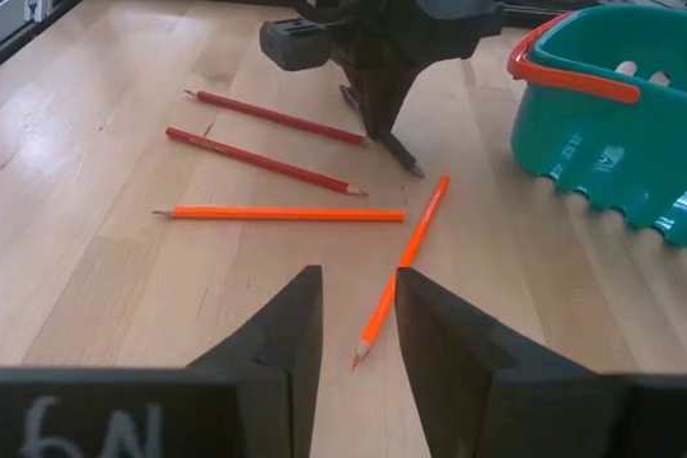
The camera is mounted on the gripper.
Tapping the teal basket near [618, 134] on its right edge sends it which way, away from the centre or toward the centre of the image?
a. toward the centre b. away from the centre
a
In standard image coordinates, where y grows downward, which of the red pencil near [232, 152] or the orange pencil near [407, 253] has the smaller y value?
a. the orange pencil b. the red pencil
b
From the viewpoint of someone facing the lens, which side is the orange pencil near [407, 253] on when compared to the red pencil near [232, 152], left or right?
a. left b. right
a
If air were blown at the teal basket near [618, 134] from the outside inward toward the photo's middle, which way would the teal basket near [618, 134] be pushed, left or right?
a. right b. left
b
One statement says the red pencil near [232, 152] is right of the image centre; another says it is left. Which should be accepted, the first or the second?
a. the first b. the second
b
